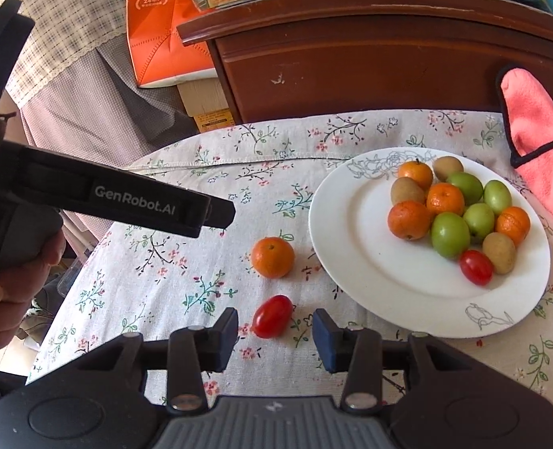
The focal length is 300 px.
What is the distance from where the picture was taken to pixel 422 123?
266mm

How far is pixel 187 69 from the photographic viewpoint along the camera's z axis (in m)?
0.398

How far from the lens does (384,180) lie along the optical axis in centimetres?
26.0

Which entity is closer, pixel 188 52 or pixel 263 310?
pixel 263 310

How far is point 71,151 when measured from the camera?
464 mm

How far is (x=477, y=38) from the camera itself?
0.663 ft

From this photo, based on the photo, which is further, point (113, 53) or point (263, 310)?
point (113, 53)

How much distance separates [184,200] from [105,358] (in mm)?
73

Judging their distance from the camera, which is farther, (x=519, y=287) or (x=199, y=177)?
(x=199, y=177)

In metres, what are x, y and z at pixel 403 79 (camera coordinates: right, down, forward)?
(0.134, -0.156, 0.267)

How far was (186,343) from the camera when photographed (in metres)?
0.082

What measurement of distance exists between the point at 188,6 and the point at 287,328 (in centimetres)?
47.2

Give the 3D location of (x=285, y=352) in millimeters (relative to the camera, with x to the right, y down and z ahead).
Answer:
(6, 79, 172)

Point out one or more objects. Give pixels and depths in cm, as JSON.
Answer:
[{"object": "plate", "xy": [357, 256], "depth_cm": 20.0}, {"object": "floral cloth", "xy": [182, 280], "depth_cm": 23.4}, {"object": "cherry tomato", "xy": [272, 316], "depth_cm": 17.5}]

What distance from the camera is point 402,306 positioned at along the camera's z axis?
0.163 metres

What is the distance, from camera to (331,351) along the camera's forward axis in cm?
9.2

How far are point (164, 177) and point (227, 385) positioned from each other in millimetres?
278

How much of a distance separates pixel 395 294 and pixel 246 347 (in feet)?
0.332
